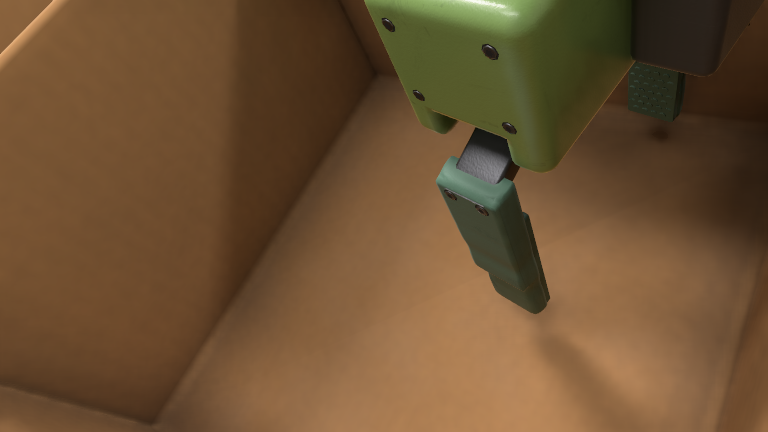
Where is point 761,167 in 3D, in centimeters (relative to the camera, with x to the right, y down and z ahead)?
(17.6, -2.3, 24.1)

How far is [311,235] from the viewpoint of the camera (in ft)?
1.046

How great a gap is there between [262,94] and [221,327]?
138 mm

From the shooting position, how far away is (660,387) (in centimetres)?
21.0

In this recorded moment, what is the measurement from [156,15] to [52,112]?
2.43 inches

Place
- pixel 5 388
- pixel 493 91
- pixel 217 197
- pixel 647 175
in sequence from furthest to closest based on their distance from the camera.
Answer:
1. pixel 217 197
2. pixel 647 175
3. pixel 5 388
4. pixel 493 91

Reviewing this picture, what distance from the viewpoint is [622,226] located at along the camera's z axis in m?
0.251

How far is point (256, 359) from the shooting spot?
0.286 m

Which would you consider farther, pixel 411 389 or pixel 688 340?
pixel 411 389

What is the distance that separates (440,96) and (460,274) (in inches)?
5.81

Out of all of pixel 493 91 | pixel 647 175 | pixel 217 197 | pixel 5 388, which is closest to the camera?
pixel 493 91

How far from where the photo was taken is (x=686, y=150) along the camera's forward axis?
25.9 cm

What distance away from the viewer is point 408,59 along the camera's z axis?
13.3cm

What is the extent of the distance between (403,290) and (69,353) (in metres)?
0.160

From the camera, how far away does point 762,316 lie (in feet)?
0.540

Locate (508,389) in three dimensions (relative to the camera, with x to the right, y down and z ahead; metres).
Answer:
(0.056, 0.077, 0.231)

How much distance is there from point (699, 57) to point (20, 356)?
0.266 metres

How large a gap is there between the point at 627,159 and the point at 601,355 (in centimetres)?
10.5

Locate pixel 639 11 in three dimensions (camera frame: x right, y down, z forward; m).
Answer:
(0.062, -0.050, 0.125)

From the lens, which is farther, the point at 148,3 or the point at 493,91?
the point at 148,3

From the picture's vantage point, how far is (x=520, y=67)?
10.7cm

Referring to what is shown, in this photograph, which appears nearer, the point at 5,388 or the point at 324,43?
the point at 5,388

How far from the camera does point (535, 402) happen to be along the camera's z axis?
0.735 ft
